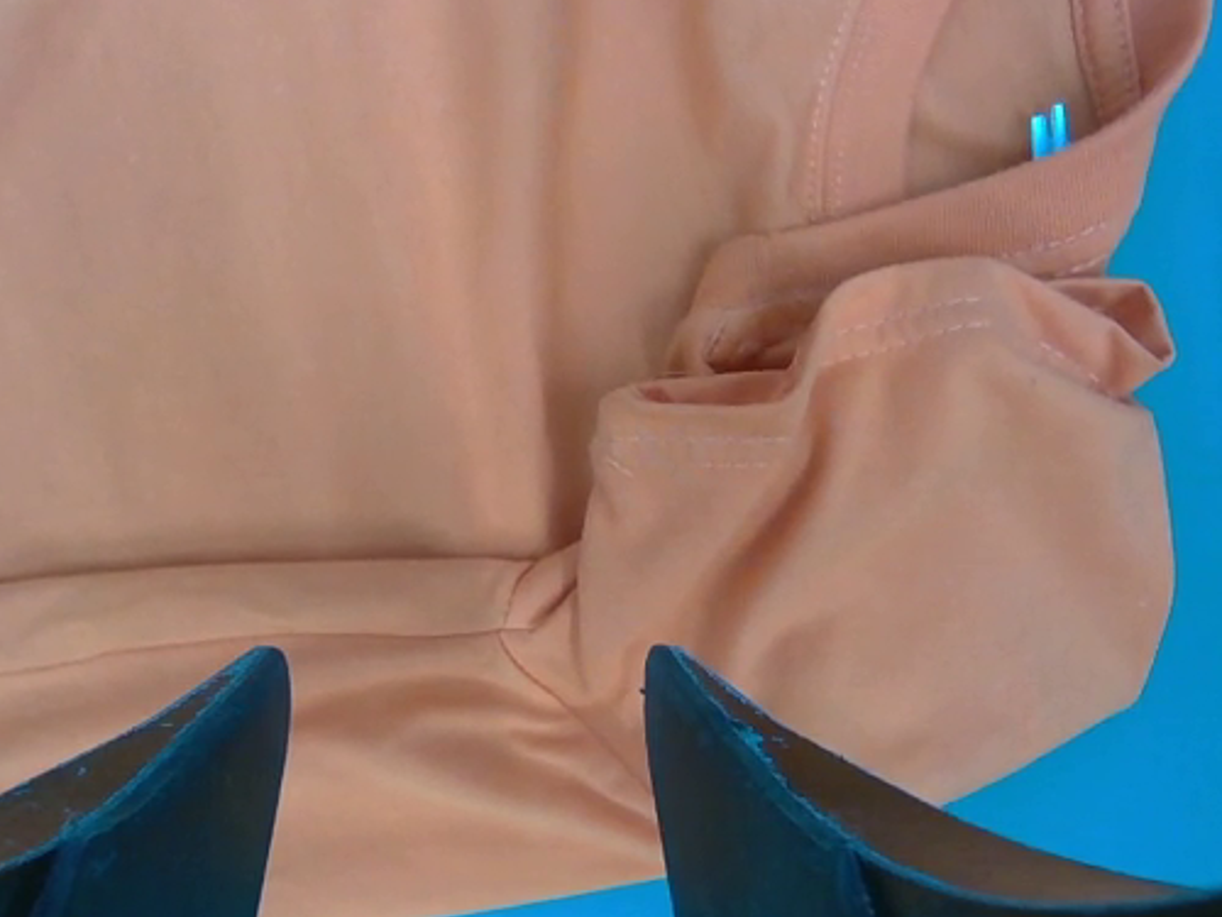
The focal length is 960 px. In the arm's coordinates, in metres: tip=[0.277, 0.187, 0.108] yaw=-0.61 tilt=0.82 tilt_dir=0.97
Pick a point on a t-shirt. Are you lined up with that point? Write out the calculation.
T-shirt: pixel (458, 321)
Spot straight below the gripper: (474, 597)
Error right in the picture ≈ -0.005 m
Error up in the picture ≈ 0.068 m
Picture right, in the arm's axes = (cos(yaw), sin(yaw)) = (cos(-0.61), sin(-0.61)) = (0.820, -0.573)
Picture up, in the arm's axes = (-sin(yaw), cos(yaw)) = (0.573, 0.820)
Move = error right * picture right + error up * picture up = -0.005 * (0.820, -0.573) + 0.068 * (0.573, 0.820) = (0.035, 0.059) m
Goal = tip + move = (0.277, 0.187) + (0.035, 0.059) = (0.312, 0.246) m
Distance to move = sqrt(0.035^2 + 0.059^2) = 0.069 m
Lined up (within 0.02 m)? 0.069 >= 0.02, so no
